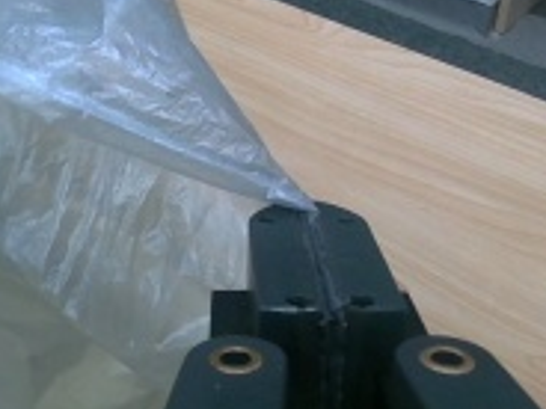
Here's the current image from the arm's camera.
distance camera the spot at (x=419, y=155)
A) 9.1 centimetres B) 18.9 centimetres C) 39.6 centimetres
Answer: C
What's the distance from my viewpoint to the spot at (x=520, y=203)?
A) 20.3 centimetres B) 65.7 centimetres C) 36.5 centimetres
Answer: C
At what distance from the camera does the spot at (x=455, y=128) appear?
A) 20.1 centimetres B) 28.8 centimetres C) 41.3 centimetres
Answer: C
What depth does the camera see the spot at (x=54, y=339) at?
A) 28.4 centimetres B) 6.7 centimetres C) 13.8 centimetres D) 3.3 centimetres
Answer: C
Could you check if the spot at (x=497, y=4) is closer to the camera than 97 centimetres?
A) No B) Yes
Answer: A
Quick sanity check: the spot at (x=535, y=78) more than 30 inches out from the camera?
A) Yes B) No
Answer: A
